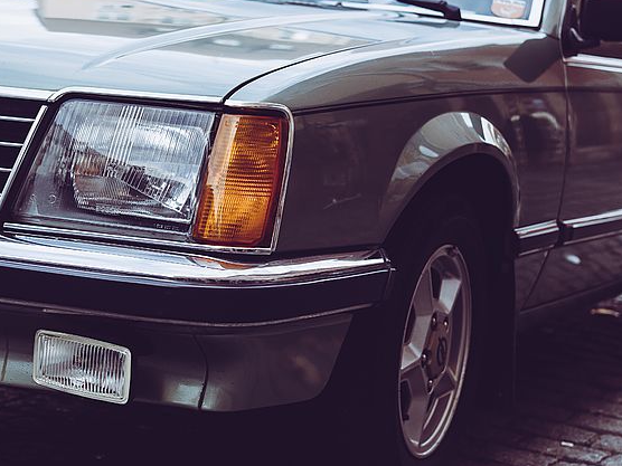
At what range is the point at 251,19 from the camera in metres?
3.43

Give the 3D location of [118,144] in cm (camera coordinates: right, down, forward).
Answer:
(-37, -17, 274)

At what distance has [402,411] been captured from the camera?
3.38 meters

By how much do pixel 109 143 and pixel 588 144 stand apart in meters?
1.84

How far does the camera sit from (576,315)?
6484 millimetres

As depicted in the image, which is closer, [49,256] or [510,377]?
[49,256]

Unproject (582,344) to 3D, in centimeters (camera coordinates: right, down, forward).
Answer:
(110, 45, 583)

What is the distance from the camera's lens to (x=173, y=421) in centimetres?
399

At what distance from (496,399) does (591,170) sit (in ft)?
2.55

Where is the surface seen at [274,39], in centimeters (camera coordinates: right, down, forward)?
(-8, -43, 313)

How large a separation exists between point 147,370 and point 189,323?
0.56 feet

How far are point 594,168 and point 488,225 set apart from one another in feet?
2.23

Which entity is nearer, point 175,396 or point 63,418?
point 175,396

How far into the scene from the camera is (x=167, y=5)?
3.66m

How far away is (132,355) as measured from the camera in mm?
2686

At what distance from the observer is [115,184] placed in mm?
2734

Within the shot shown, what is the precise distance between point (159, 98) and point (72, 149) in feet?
0.65

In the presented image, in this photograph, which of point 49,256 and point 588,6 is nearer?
point 49,256

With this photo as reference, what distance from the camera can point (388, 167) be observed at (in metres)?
2.99

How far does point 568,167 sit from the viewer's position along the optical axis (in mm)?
3996

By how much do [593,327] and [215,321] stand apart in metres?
3.91
